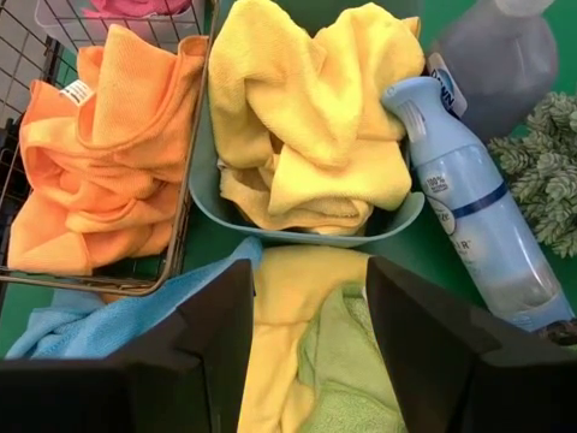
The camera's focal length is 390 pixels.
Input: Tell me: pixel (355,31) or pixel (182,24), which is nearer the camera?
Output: Pixel (355,31)
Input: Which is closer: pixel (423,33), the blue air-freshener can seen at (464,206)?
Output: The blue air-freshener can seen at (464,206)
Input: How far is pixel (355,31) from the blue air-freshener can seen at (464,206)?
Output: Around 0.172 m
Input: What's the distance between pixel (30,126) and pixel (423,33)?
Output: Around 0.445 m
